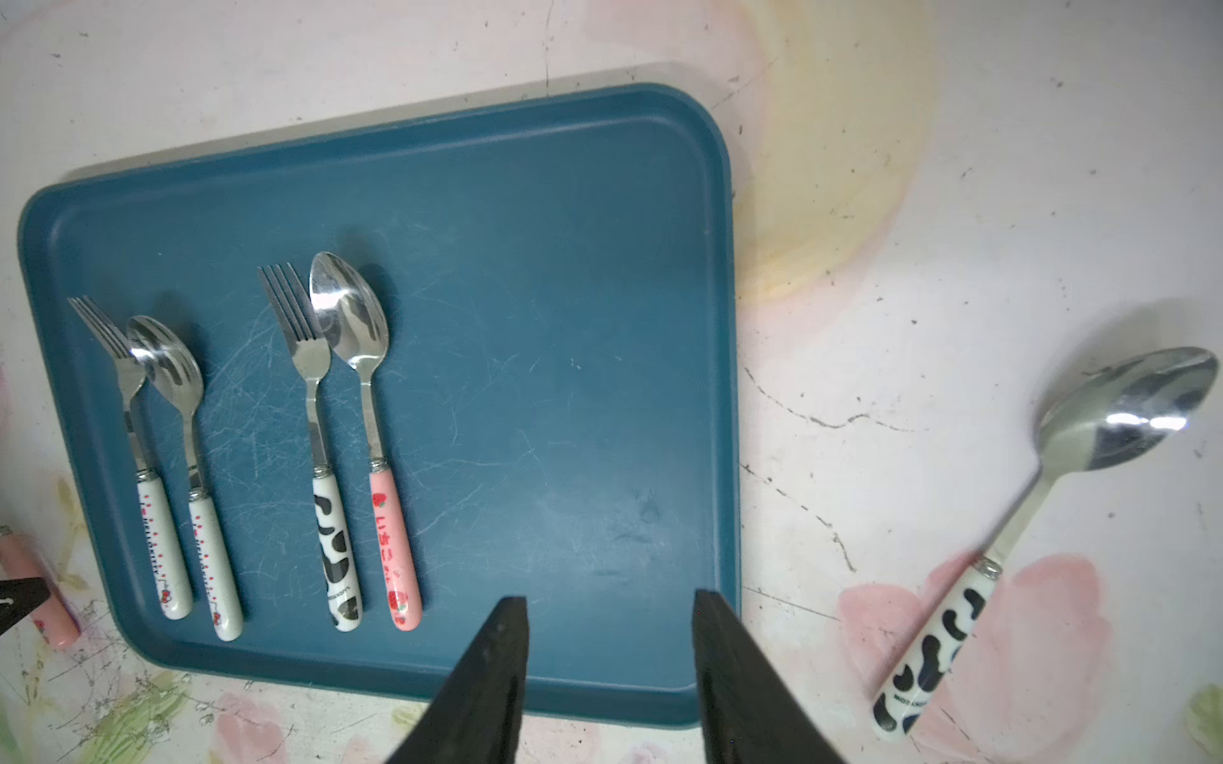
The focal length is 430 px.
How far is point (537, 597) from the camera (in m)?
0.22
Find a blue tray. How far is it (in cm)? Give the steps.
Pixel: (532, 226)
Opposite edges: (370, 128), (394, 694)
Size in pixels = √((394 − 370)² + (694 − 128)²) = 567 px
Actual size ≈ 27.9 cm
Depth = focal length × actual size / size in pixels = 430 × 27.9 / 567 = 21.2 cm
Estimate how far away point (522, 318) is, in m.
0.20
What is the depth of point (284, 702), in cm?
26.7
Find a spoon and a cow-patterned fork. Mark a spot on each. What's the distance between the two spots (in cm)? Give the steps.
Spoon: pixel (159, 348), depth ≈ 22.7 cm
Cow-patterned fork: pixel (282, 284), depth ≈ 21.8 cm
Difference in the image plane ≈ 7.8 cm
Depth difference = 22.7 − 21.8 = 0.9 cm
Total distance = √(difference in the image plane² + depth difference²) = √(7.8² + 0.9²) = 7.9 cm
